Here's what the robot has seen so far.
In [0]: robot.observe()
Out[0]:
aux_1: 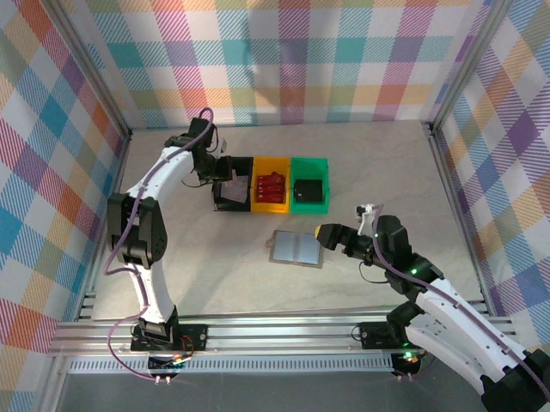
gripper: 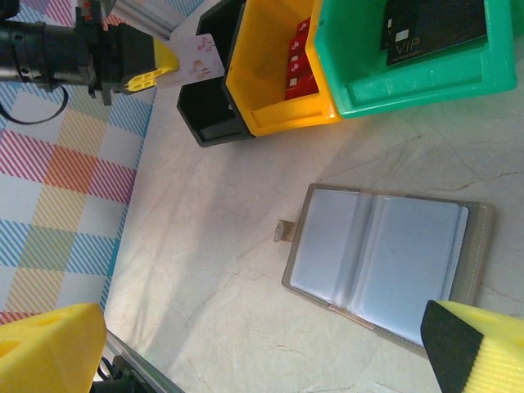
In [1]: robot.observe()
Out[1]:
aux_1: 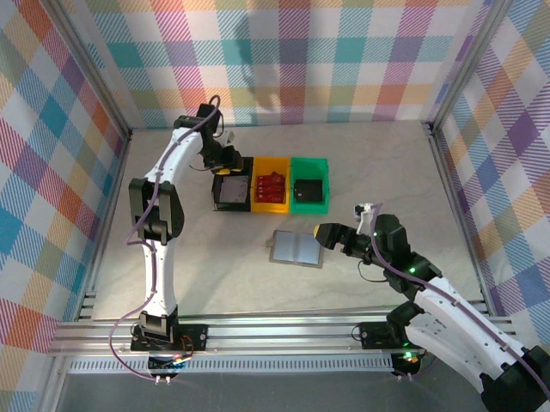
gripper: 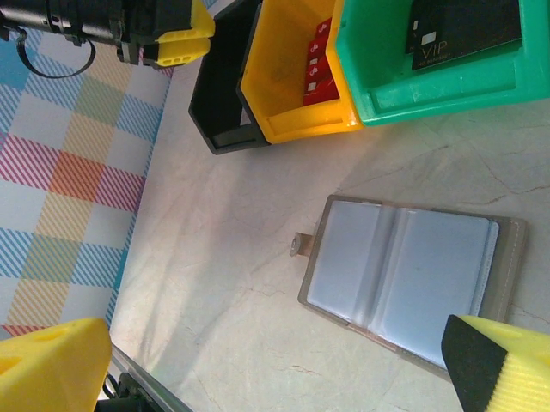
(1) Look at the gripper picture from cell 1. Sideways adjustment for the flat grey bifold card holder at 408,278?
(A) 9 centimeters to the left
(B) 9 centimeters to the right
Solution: (B)
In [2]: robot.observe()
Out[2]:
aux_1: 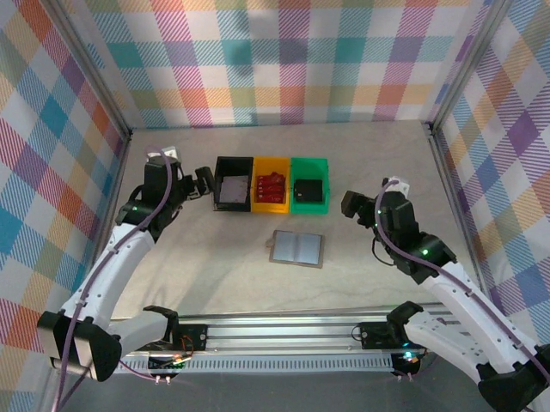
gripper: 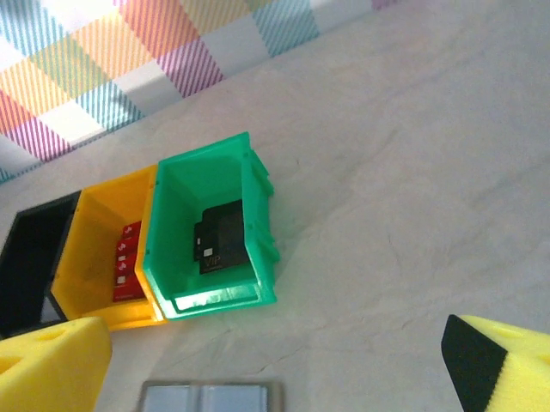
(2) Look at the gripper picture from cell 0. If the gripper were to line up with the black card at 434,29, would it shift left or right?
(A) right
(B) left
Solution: (A)
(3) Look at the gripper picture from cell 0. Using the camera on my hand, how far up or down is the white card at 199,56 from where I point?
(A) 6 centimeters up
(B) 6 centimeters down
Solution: (A)
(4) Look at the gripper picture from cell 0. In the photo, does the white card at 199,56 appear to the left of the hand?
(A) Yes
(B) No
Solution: (A)
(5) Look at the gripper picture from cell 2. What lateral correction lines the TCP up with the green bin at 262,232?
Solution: 1 centimeter to the left
